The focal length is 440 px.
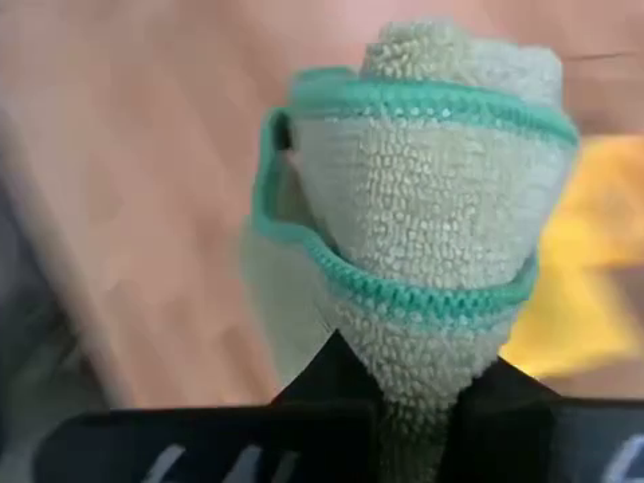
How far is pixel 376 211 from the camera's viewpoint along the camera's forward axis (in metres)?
0.074

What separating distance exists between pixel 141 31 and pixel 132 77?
4.9cm

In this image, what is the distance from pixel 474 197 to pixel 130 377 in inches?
22.27

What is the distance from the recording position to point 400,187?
0.235 feet

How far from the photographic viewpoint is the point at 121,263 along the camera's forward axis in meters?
0.530

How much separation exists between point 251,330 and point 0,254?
0.420m

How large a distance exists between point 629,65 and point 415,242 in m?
0.307

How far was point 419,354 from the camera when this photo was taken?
72 mm

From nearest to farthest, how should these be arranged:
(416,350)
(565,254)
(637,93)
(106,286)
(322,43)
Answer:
(416,350) < (565,254) < (637,93) < (322,43) < (106,286)

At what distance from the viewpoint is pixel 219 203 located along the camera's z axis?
453 mm

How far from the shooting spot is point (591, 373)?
1.016 feet

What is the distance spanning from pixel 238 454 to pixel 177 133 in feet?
1.559

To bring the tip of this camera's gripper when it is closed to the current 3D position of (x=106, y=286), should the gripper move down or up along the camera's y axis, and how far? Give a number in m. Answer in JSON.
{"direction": "down", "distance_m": 0.036}

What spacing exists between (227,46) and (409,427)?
17.06 inches

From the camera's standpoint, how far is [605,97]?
0.288 metres

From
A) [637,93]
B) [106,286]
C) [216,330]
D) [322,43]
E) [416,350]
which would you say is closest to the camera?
[416,350]

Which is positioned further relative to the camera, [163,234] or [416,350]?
[163,234]

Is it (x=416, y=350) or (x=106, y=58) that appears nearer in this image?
(x=416, y=350)

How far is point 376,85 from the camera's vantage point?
0.235 feet

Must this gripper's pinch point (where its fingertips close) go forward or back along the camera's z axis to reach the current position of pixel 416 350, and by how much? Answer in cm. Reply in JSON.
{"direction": "back", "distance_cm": 3.6}

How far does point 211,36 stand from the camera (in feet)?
1.434

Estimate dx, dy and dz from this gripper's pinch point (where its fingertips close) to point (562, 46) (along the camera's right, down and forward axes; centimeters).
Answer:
(15.3, -15.8, 18.8)

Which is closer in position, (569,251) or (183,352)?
(569,251)

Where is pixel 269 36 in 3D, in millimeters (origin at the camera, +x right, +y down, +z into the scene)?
(-48, -189, 406)

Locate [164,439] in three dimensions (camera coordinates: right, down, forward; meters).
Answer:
(-0.013, 0.016, 0.037)

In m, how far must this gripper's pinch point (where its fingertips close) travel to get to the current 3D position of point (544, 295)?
0.188

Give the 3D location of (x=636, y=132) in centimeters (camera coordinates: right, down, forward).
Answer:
(21.5, -7.5, 28.1)
